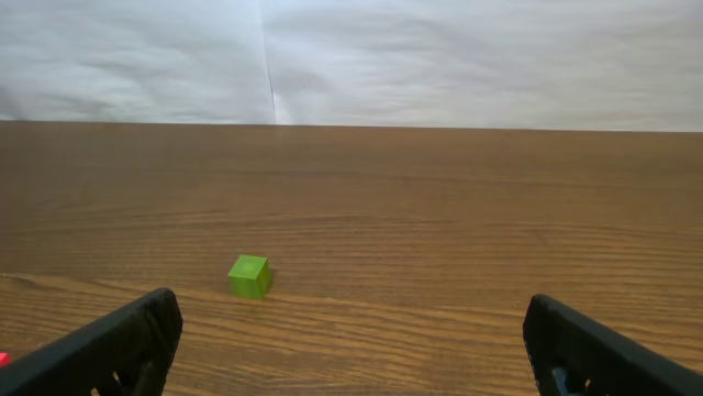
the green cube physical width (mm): 36
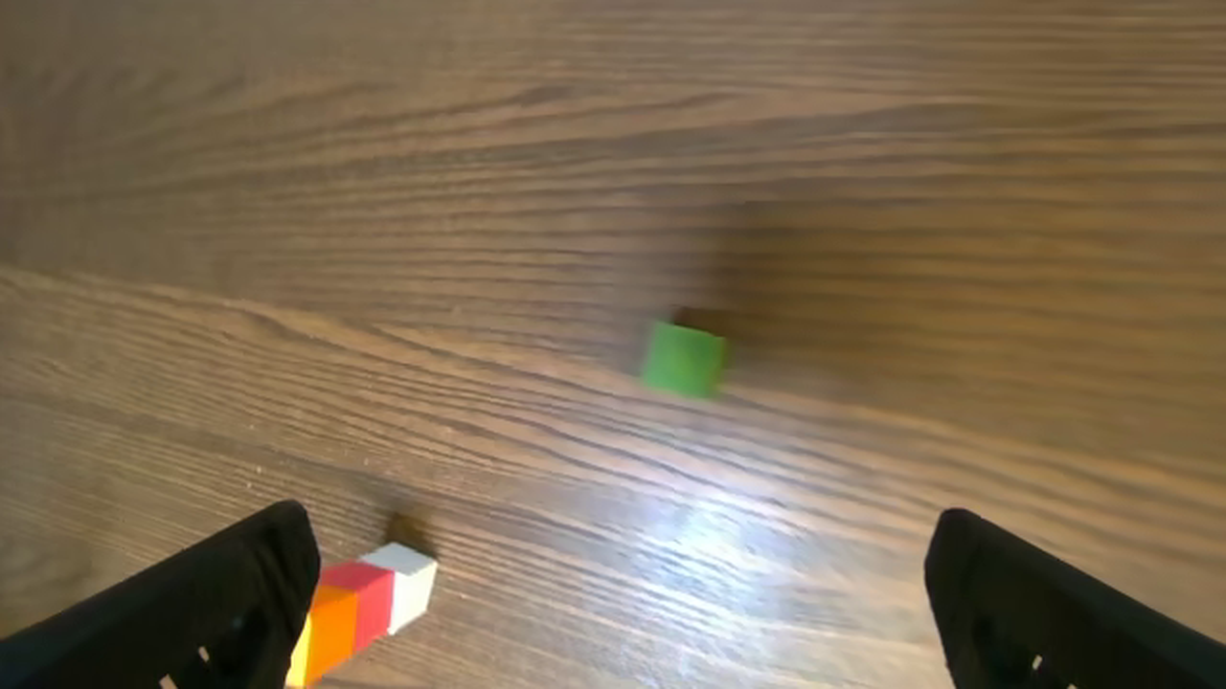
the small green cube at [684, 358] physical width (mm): 30
